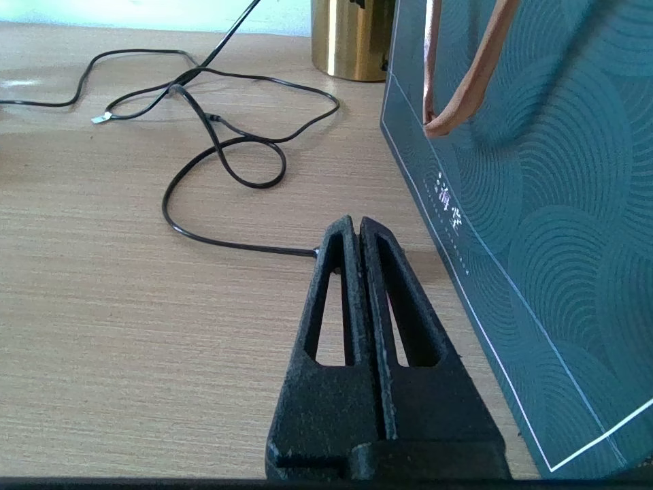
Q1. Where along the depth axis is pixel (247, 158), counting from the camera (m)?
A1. 0.386 m

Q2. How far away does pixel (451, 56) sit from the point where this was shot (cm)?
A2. 23.7 cm

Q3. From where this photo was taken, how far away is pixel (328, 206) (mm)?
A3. 345 mm

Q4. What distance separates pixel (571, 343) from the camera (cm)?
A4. 18.2 cm

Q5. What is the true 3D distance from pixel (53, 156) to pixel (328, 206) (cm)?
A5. 25.1 cm

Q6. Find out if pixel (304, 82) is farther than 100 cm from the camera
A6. no

